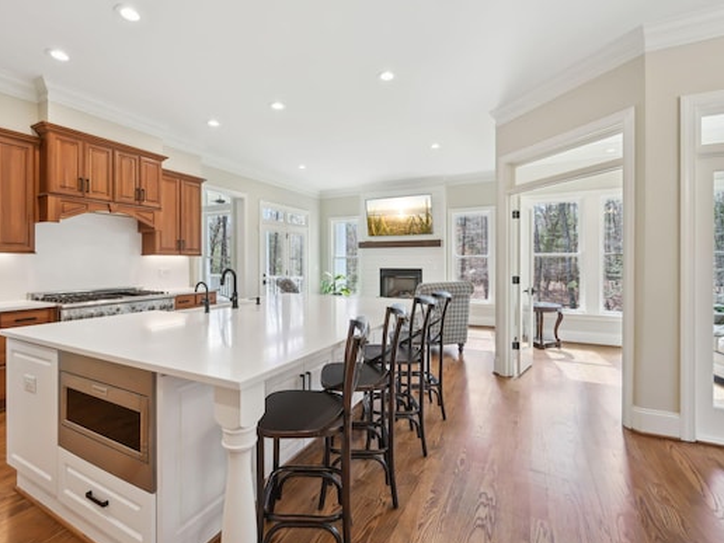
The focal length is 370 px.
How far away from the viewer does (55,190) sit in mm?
3153

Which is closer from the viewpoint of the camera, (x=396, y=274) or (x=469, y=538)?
(x=469, y=538)

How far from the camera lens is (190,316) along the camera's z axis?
2303 mm

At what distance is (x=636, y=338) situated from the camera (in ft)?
9.28

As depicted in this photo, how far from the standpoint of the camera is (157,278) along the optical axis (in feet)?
14.7

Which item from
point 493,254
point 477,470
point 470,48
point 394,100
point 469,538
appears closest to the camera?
point 469,538

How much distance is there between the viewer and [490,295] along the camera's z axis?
6.95 m

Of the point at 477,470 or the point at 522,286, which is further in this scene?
the point at 522,286

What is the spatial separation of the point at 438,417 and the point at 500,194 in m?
2.38

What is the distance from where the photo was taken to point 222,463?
1563 millimetres

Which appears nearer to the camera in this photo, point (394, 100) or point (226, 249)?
point (394, 100)

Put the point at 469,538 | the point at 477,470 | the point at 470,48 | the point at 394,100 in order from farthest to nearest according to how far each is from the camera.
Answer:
the point at 394,100
the point at 470,48
the point at 477,470
the point at 469,538

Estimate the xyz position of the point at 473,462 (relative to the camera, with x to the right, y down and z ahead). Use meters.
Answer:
(0.66, 1.16, 2.35)

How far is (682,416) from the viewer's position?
269cm

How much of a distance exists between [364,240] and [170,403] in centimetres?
661

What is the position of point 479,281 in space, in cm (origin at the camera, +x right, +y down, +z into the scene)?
(212, 17, 709)

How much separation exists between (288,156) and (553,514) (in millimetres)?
5144

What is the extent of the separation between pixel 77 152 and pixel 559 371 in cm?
548

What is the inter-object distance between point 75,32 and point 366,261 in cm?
595

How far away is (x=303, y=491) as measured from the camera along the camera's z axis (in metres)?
1.96

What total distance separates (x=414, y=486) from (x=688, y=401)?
1976 mm

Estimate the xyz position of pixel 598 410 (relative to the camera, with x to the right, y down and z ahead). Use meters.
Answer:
(1.91, 1.13, 3.24)

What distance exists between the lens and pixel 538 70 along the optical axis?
3.22 meters
